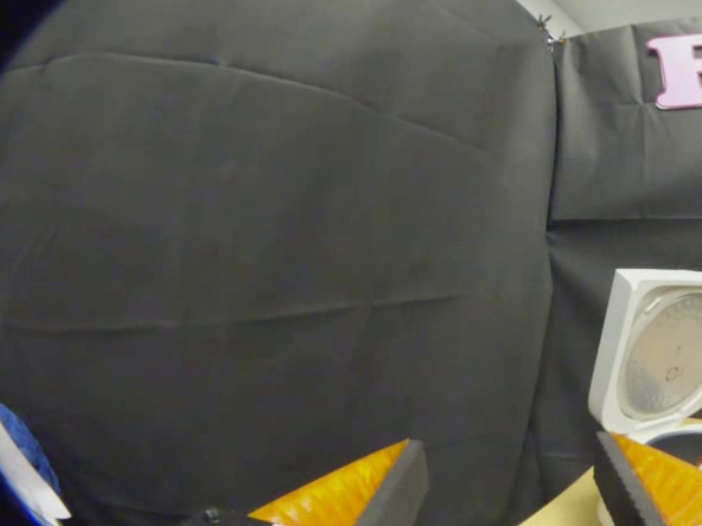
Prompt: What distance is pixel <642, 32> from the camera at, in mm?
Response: 775 millimetres

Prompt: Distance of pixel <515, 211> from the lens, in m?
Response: 0.925 metres

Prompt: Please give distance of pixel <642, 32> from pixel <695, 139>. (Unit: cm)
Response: 56.2 centimetres

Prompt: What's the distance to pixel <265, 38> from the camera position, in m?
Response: 0.523 metres

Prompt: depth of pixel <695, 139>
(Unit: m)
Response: 0.628 metres

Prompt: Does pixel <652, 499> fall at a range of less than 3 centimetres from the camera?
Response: no

